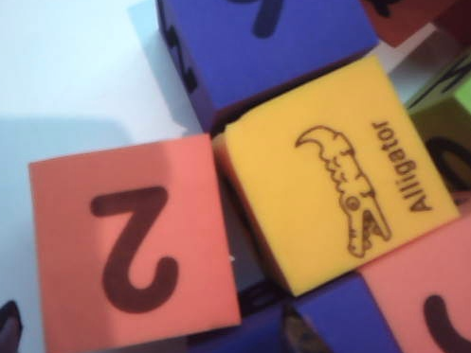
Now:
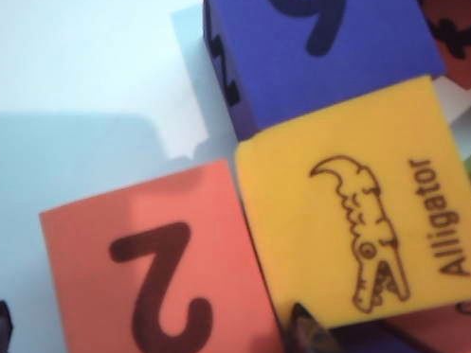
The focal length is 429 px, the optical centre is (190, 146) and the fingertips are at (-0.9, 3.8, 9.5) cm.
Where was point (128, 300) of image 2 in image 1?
[101, 254]
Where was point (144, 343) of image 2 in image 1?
[113, 293]
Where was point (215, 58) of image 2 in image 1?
[172, 48]
